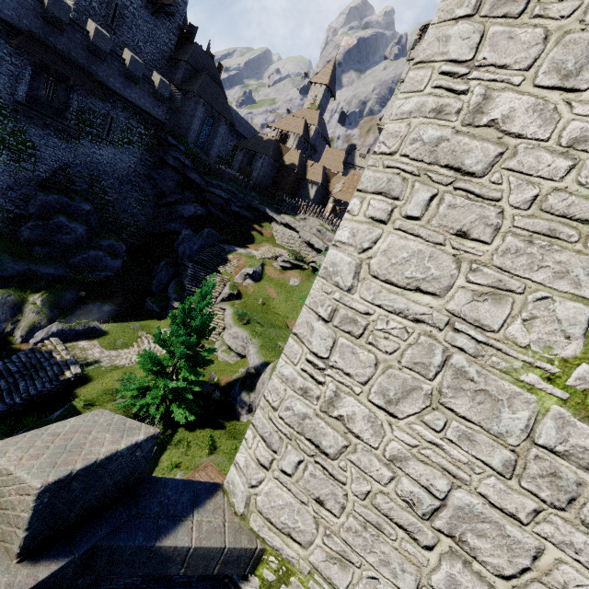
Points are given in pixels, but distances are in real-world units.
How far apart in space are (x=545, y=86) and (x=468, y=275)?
6.23 ft

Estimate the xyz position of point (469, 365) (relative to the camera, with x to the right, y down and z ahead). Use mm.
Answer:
(1813, 737, 3045)

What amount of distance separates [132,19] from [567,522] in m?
44.9

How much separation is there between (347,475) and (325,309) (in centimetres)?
204

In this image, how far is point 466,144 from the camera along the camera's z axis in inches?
122

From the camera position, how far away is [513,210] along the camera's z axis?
2.90 metres

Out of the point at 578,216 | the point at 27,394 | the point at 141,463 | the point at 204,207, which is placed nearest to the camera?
the point at 578,216

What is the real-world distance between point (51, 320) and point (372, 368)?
89.6 ft

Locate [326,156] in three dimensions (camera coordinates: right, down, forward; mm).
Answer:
(7493, -32470, 69500)

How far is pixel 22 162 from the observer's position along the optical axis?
78.4 feet

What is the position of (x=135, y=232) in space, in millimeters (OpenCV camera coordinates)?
(-17941, -7020, 33281)

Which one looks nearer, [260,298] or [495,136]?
[495,136]

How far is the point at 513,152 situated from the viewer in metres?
2.91

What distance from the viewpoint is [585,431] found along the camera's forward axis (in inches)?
104

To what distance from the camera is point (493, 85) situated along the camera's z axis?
2.99m

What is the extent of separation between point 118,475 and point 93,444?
50 cm

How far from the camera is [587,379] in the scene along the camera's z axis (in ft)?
8.66

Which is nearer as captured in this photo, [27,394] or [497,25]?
[497,25]

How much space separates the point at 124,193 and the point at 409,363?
3570 cm

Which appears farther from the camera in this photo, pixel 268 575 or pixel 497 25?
pixel 268 575

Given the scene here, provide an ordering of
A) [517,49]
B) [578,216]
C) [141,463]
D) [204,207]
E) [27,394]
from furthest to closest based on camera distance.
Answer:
[204,207] > [27,394] > [141,463] > [517,49] > [578,216]

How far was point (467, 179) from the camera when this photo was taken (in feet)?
10.1

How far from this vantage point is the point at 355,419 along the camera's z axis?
3559mm
